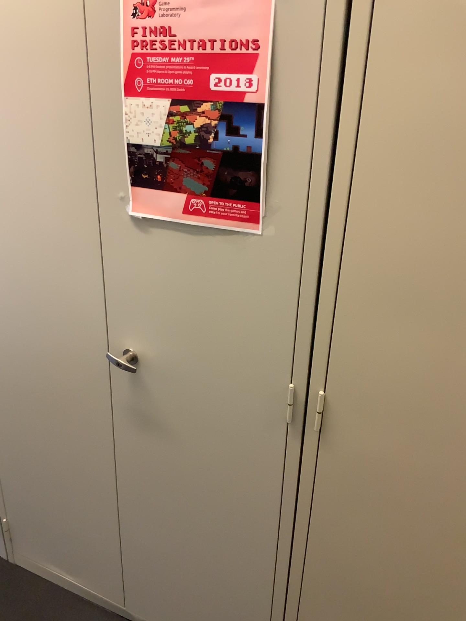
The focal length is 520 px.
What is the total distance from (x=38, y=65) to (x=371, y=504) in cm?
114

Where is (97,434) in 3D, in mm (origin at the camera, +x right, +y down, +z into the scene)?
(-361, 349, 1384)

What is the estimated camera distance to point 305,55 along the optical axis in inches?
32.8

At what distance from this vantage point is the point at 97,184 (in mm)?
1106

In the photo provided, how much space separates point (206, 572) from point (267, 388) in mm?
624

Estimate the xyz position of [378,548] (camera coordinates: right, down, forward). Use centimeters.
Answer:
(31, 52, 110)

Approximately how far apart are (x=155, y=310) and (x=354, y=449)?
51cm

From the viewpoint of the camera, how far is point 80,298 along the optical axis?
124 centimetres

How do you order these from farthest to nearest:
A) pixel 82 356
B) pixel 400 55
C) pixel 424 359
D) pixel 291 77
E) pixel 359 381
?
pixel 82 356, pixel 359 381, pixel 424 359, pixel 291 77, pixel 400 55

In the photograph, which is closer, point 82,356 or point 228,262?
point 228,262

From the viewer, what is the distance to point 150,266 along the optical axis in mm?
1116

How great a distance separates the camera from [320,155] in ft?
2.88

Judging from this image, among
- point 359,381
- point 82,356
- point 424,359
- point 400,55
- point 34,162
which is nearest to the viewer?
point 400,55

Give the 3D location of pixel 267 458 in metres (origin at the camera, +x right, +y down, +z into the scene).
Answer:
(0.08, 0.35, 1.15)

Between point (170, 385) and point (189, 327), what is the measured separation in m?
0.17

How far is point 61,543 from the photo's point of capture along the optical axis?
5.41 ft

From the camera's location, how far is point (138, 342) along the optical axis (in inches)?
47.5

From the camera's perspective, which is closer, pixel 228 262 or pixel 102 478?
pixel 228 262

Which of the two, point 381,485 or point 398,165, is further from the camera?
point 381,485

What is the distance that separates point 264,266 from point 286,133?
9.8 inches

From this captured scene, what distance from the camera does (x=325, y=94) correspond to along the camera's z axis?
84cm

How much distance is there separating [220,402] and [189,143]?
1.83ft

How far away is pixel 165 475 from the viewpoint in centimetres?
132
